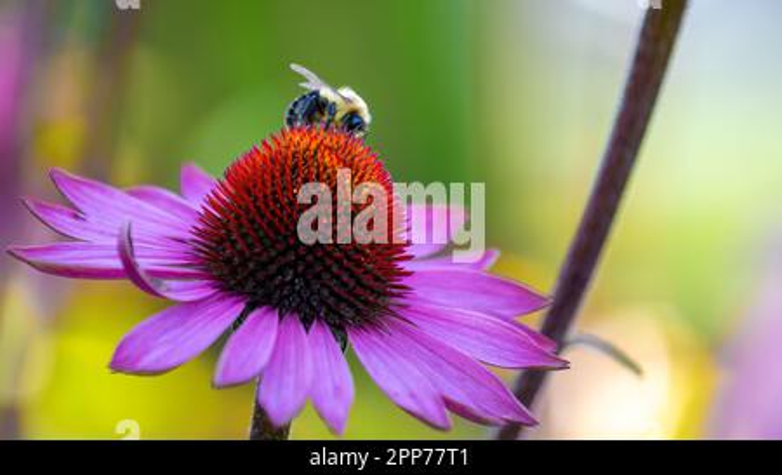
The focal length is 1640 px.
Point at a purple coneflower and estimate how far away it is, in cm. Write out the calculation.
Position in the image: (296, 289)
Edge pixels: (30, 206), (562, 362)
Span in the image = sqrt((562 - 30)^2 + (362 - 206)^2) = 554 px
Actual span: about 8.5 cm
Depth = focal length * actual span / span in the image = 1640 * 8.5 / 554 = 25.2 cm
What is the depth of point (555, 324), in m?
0.26
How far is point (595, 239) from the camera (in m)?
0.26
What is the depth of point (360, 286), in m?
0.26
